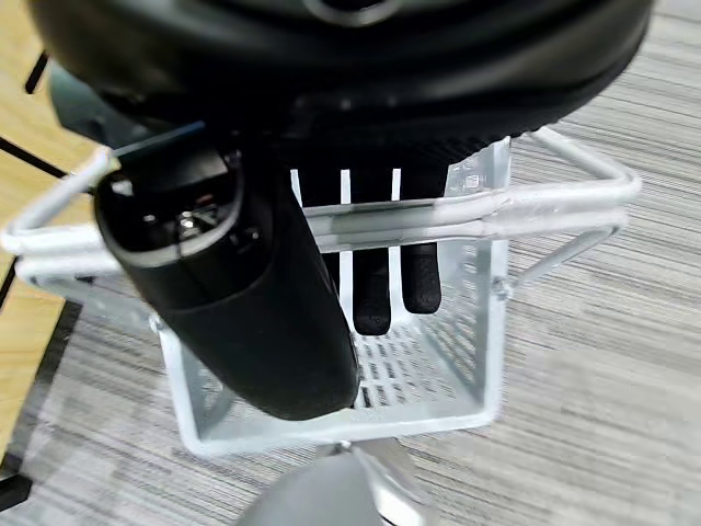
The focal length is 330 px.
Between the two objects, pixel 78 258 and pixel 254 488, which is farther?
pixel 254 488

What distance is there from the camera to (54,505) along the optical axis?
60.5 cm

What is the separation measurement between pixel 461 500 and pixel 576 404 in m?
0.245

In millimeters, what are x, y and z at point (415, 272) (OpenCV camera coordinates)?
(27, -1, 131)

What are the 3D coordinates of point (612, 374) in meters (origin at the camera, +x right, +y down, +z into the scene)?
(0.440, 0.167, 0.546)

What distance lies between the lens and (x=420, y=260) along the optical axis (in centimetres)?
12.9

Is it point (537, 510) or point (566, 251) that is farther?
point (537, 510)

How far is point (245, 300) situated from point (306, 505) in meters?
0.138

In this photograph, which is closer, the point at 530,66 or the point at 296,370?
the point at 530,66

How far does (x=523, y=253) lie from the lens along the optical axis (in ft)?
1.989

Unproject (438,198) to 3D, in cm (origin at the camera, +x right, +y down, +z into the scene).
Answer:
(2.8, -2.3, 10.1)

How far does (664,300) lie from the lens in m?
0.563

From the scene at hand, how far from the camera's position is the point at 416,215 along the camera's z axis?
9.9 centimetres

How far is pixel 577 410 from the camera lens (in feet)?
1.769

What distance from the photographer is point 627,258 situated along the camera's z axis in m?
0.585

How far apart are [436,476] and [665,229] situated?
59.6 cm

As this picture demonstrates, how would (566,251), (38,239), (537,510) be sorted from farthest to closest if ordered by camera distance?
(537,510) > (566,251) > (38,239)

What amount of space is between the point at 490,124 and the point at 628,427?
2.259 ft

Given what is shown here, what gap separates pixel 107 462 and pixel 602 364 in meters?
0.901

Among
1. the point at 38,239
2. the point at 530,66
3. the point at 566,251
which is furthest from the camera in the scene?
the point at 566,251

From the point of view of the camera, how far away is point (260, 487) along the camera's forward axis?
0.575 m

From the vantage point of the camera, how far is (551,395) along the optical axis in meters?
0.548

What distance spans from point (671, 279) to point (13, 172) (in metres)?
1.046
